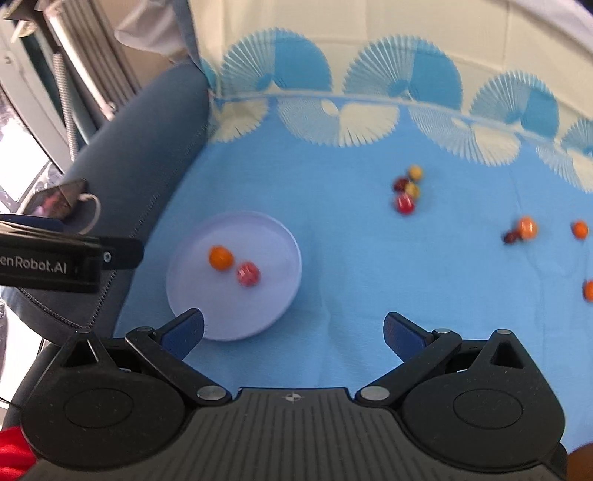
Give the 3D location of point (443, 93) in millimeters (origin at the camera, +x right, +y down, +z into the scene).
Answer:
(339, -353, 490)

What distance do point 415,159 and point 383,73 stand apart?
0.22m

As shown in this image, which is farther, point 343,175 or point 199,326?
point 343,175

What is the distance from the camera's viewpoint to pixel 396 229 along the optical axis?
1.307 feet

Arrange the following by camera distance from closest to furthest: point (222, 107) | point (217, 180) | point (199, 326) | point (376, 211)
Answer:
point (199, 326)
point (376, 211)
point (217, 180)
point (222, 107)

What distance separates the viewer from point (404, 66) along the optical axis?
0.47 m

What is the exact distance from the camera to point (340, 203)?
442mm

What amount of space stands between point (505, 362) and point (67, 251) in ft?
0.57

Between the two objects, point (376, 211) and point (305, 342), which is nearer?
point (305, 342)

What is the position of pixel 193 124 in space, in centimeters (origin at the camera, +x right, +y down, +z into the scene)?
(-22.7, -27.6, 54.6)

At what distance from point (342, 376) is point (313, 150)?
1.353 feet

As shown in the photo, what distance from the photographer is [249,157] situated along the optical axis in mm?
541

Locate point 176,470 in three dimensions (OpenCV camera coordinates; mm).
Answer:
(-20, 38, 32)

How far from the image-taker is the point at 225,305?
368 mm

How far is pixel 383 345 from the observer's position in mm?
311

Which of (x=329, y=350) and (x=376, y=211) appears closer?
(x=329, y=350)

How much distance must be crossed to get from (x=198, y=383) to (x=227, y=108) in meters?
0.69

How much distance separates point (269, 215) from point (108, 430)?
42.4 centimetres

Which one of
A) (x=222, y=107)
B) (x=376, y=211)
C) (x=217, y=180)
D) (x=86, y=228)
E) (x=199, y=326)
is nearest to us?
(x=199, y=326)

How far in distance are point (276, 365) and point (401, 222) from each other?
0.28m

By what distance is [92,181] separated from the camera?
0.35 meters

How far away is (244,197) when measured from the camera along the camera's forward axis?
48.2cm

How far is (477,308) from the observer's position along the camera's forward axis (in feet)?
1.01
